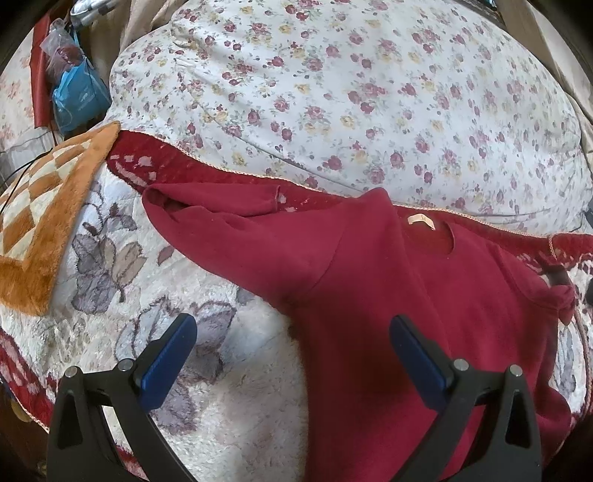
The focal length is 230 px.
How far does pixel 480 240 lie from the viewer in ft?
0.940

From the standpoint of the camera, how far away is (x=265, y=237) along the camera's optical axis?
0.675ft

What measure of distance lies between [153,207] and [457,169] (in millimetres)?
491

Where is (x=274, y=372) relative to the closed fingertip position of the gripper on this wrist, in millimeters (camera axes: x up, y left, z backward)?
(-59, 14, -24)

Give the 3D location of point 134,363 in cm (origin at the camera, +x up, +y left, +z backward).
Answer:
(-4.3, 6.0, -6.2)

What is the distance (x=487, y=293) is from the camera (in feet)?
0.668

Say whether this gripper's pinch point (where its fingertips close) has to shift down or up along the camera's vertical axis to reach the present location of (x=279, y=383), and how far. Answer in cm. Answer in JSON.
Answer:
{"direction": "down", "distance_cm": 6.6}

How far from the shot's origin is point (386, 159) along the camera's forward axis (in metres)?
0.348

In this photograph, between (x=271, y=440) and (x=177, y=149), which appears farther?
(x=177, y=149)

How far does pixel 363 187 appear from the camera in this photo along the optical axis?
1.233ft

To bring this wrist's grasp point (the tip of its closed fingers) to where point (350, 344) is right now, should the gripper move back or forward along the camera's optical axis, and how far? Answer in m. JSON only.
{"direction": "forward", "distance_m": 0.028}

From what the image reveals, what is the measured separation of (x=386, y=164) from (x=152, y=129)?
47.4 centimetres

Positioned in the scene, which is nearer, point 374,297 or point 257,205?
point 374,297

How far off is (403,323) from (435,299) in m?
0.138

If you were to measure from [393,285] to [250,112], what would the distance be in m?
0.363

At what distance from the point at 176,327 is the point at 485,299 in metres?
0.307

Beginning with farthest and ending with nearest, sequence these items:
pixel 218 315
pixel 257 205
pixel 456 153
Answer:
pixel 456 153 → pixel 257 205 → pixel 218 315

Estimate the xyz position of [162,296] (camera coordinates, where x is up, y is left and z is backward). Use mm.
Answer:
(-49, 137, -205)

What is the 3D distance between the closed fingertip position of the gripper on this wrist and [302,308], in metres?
0.053

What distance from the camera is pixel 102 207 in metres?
0.230

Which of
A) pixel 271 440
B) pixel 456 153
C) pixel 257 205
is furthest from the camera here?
pixel 456 153

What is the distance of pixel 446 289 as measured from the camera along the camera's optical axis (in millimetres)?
210

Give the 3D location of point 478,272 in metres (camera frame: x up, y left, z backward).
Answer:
(-0.032, -0.249, -0.230)

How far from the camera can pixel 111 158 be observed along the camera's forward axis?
0.872ft

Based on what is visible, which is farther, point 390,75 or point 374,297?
point 390,75

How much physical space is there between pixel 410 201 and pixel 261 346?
0.356 metres

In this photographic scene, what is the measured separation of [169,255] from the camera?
255 mm
